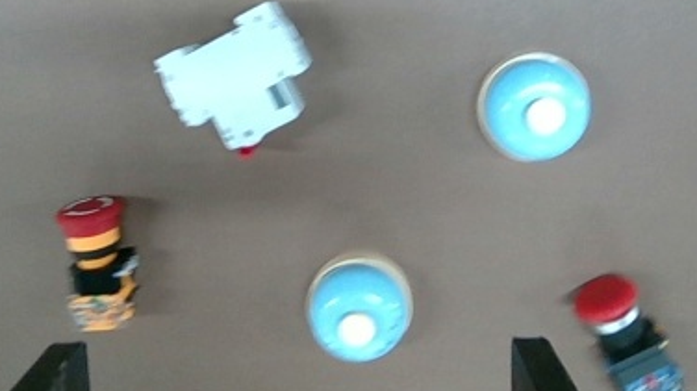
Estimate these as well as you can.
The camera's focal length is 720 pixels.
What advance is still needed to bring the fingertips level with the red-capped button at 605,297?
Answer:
249 mm.
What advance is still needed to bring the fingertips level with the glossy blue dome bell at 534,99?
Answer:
237 mm.
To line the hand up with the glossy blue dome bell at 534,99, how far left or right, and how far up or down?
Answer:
Jog 117 mm right and 28 mm up.
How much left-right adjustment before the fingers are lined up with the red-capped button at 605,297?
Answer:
Maybe 166 mm right.
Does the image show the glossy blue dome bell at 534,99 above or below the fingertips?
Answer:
In the image, the glossy blue dome bell at 534,99 is above the fingertips.
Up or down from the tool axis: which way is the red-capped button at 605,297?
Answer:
Move down.
